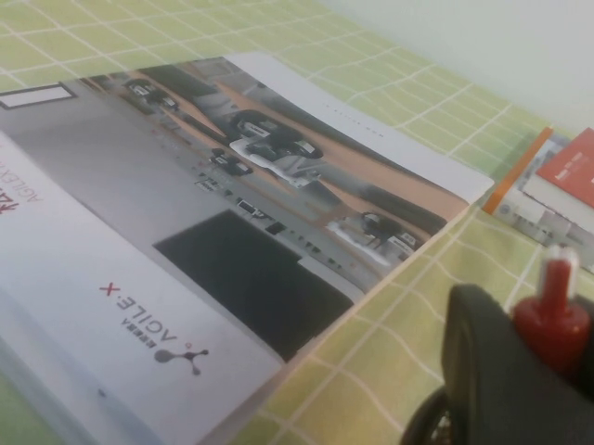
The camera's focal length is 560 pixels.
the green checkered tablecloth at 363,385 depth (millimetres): 248
